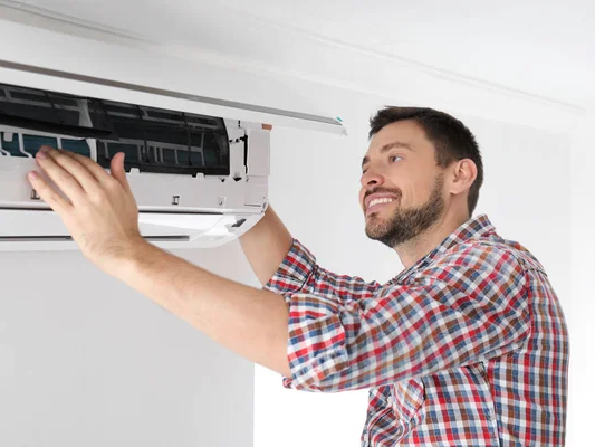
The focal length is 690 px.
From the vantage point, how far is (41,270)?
1.40 m

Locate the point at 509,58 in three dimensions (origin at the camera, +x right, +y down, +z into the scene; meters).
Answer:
(0.58, -0.45, 1.89)

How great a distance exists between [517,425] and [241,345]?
51 centimetres

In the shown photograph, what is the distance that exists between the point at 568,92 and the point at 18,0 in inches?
70.7

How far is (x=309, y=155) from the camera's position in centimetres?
188

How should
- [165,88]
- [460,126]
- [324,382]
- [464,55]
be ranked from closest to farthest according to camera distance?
[324,382], [165,88], [460,126], [464,55]

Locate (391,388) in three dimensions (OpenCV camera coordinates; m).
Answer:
(0.18, 0.31, 1.28)

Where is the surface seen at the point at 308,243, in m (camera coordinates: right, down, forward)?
(0.03, 0.05, 1.89)

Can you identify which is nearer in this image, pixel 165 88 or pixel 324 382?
pixel 324 382

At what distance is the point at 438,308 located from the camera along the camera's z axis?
37.3 inches

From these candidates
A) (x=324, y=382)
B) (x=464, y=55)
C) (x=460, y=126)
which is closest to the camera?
(x=324, y=382)

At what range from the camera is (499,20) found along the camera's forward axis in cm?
156

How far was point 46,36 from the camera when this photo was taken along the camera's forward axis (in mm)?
1002

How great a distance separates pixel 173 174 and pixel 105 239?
0.27 m

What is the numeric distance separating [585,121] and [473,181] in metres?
1.57

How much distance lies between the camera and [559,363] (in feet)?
3.76

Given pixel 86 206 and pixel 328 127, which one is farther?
pixel 328 127

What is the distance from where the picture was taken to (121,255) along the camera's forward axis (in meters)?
0.92

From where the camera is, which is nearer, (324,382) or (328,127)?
(324,382)

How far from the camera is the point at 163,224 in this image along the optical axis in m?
1.30

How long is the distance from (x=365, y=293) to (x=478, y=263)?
0.49 meters

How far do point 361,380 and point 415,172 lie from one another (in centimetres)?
63

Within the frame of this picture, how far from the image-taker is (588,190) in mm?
2917
